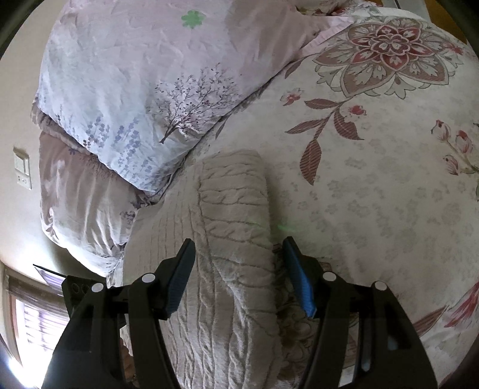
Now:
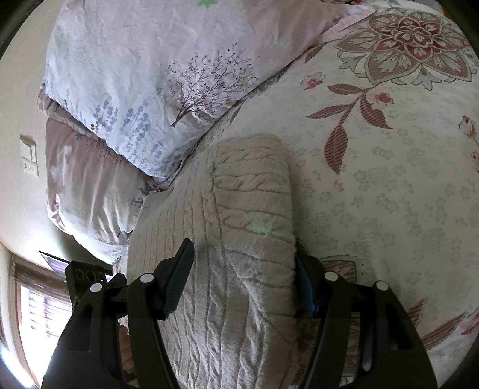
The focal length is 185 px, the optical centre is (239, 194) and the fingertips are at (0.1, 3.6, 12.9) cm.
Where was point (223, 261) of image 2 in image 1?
[210, 267]
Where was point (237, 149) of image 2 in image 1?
[221, 165]
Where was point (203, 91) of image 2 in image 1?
[189, 109]
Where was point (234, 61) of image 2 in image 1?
[218, 80]
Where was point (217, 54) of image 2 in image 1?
[201, 74]
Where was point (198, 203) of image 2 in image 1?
[187, 215]
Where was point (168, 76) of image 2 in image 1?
[156, 95]
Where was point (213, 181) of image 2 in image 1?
[200, 196]
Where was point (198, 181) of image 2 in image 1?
[187, 195]
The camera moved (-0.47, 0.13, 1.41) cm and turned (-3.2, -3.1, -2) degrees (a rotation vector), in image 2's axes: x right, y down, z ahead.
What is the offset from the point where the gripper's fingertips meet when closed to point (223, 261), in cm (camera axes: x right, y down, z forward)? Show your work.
In image 1: (210, 267)
Lens distortion: small
Corrected for the turn = (210, 267) rotated by (3.2, 3.1, 2) degrees = (218, 254)
Parallax in y = 254 − 261 = -7 px, too small to triangulate
Depth by eye ≈ 10.5 cm
Right of the camera ≈ -1.0 cm
Down from the camera ≈ 4.0 cm
From the fingertips = (right, down, depth) − fingertips = (-1.0, 4.0, 10.5) − (0.1, 3.6, 12.9) = (-1.1, 0.4, -2.4) cm
Between the fingers? yes
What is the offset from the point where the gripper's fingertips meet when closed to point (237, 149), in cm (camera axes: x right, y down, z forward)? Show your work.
In image 1: (221, 165)
Lens distortion: small
Corrected for the turn = (221, 165) rotated by (3.2, 3.1, 2) degrees = (232, 154)
Parallax in x = 232 − 237 = -5 px, too small to triangulate
Depth by eye ≈ 14.1 cm
Right of the camera = (x − centre x) × depth / focal length = (237 − 239) × 14.1 / 185 = -0.2 cm
Down from the camera = (y − centre y) × depth / focal length = (149 − 194) × 14.1 / 185 = -3.4 cm
From the fingertips = (right, down, depth) − fingertips = (-0.2, -3.4, 14.1) − (0.1, 3.6, 12.9) = (-0.3, -7.0, 1.2) cm
Between the fingers? no
